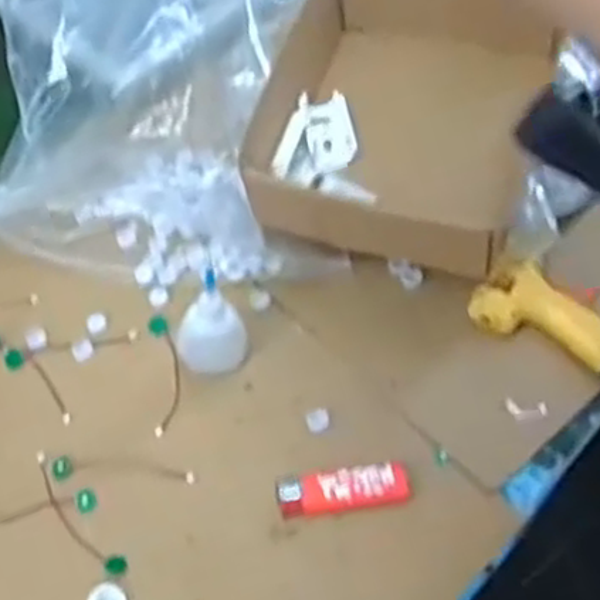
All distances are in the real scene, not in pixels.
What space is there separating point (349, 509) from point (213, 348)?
0.13m

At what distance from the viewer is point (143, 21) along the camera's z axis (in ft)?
2.40

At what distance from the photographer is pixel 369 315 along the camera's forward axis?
0.68 m

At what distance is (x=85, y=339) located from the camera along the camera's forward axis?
0.65 meters

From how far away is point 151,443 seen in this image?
617mm

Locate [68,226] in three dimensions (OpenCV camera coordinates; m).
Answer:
(-0.174, -0.055, 0.692)

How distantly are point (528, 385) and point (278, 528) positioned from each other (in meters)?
0.20

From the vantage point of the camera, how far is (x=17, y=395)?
0.63 meters

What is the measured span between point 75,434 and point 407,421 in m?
0.22

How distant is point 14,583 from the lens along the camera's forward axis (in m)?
0.56

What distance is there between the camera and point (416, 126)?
794 mm

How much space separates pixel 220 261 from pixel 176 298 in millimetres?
42

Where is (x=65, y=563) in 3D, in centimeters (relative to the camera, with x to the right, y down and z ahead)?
(-14.3, 16.0, 57.1)

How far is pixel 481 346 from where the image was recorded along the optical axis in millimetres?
676

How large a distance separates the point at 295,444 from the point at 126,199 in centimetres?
22.9

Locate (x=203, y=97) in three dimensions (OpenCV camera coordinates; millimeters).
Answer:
(-77, -161, 739)

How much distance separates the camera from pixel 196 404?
635 mm
